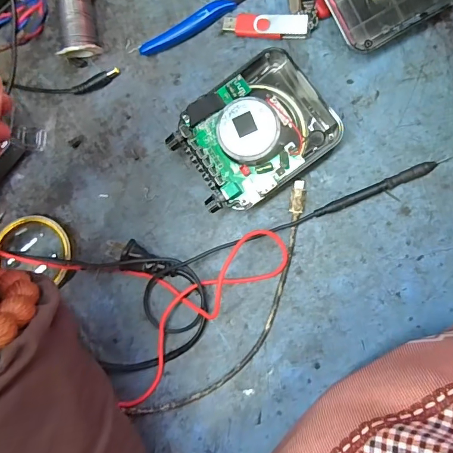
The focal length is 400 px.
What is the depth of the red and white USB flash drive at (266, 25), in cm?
34.0
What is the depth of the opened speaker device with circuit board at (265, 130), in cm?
31.8
